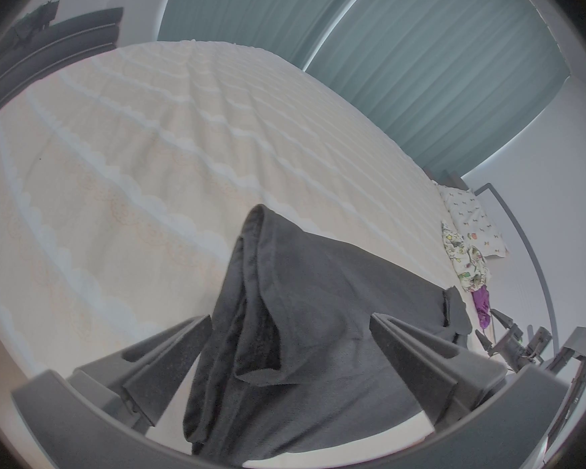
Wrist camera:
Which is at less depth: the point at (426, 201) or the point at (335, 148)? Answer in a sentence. Comparing the point at (426, 201) and the point at (335, 148), the smaller distance from the camera belongs to the point at (335, 148).
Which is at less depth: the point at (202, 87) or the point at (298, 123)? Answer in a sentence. Comparing the point at (202, 87) and the point at (298, 123), the smaller distance from the camera belongs to the point at (202, 87).
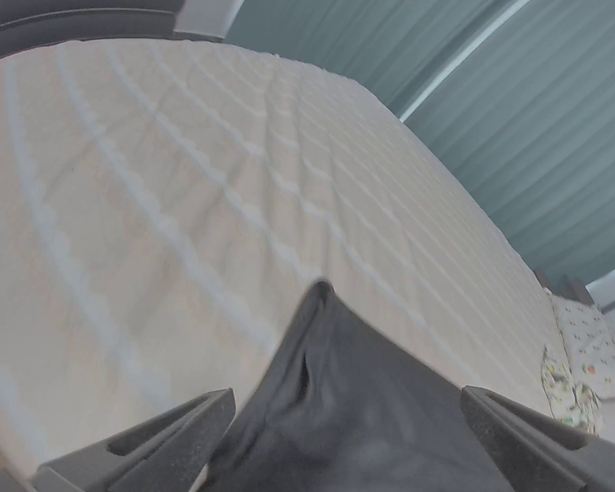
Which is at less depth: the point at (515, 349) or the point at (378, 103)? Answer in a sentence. Comparing the point at (515, 349) and the point at (378, 103), the smaller distance from the camera belongs to the point at (515, 349).
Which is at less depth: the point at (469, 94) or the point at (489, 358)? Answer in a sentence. Comparing the point at (469, 94) and the point at (489, 358), the smaller distance from the camera belongs to the point at (489, 358).
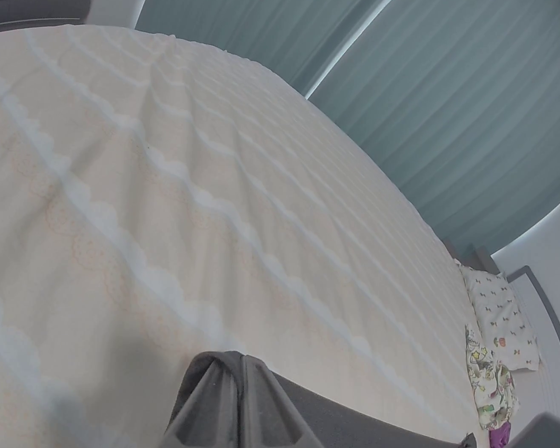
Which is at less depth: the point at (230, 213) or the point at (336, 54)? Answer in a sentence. Comparing the point at (230, 213) and the point at (336, 54), the smaller distance from the camera belongs to the point at (230, 213).
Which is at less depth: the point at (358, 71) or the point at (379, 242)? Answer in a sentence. Comparing the point at (358, 71) and the point at (379, 242), the smaller distance from the camera belongs to the point at (379, 242).
